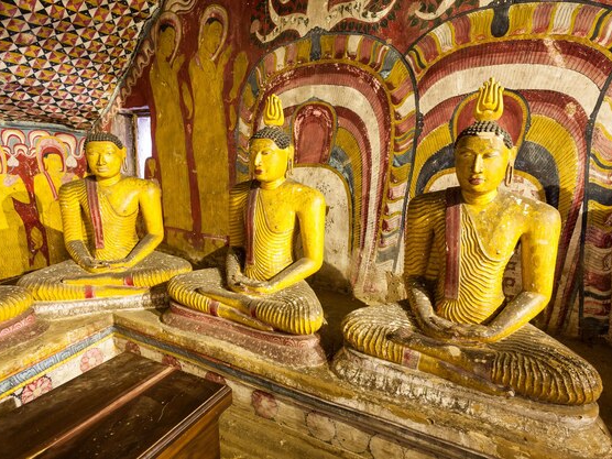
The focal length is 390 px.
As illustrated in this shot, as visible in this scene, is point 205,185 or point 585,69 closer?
point 585,69

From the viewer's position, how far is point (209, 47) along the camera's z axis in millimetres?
3825

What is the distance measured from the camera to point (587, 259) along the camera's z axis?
2.55 metres

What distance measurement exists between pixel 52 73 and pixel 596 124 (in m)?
4.45

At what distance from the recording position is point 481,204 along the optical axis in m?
2.13

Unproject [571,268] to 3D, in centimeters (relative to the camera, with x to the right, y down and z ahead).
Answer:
(179, 26, 261)

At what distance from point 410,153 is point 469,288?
129cm

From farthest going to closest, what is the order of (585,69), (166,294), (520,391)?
(166,294) → (585,69) → (520,391)

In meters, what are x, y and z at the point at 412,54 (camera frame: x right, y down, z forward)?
(0.79, -1.30, 2.90)

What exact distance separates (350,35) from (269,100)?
1.02 m

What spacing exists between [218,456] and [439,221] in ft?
5.36

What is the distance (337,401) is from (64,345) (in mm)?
1939

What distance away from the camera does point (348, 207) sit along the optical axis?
3410 mm

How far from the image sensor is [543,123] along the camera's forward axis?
8.36 ft

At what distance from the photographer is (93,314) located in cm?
299

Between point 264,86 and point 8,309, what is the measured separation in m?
2.63

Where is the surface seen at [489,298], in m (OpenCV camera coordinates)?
(1.00, 0.38, 2.13)

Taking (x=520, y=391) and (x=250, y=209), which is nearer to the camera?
(x=520, y=391)

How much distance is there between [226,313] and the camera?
8.27 feet

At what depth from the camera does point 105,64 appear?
162 inches

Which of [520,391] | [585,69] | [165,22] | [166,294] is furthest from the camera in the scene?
[165,22]

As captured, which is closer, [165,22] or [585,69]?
[585,69]

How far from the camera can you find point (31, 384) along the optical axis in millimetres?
2608
